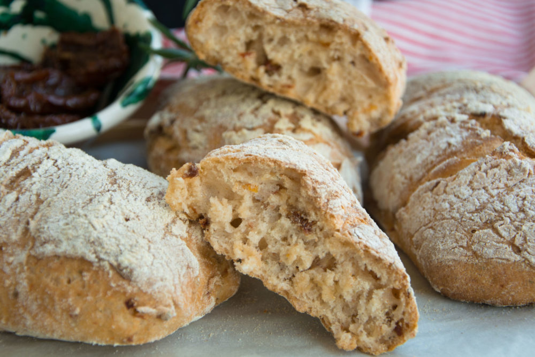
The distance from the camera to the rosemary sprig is 42.4 cm.
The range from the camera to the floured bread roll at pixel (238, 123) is 36.6 cm.
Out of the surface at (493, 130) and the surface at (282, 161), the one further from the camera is the surface at (493, 130).
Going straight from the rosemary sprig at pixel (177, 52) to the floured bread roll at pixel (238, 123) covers 8.5 cm.
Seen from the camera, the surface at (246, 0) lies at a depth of 34.7 cm.
